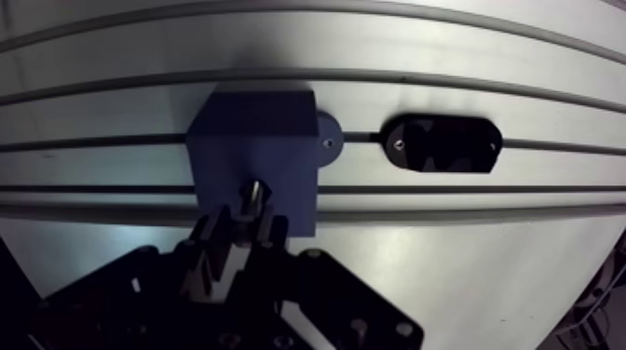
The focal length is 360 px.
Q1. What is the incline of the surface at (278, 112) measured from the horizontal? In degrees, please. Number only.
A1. 87

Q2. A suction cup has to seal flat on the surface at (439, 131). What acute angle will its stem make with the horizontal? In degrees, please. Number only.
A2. 34

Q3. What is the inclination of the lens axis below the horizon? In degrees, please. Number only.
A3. 58

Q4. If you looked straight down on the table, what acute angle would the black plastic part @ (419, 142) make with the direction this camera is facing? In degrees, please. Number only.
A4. 80

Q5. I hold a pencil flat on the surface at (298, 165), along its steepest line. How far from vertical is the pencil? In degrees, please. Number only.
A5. 89

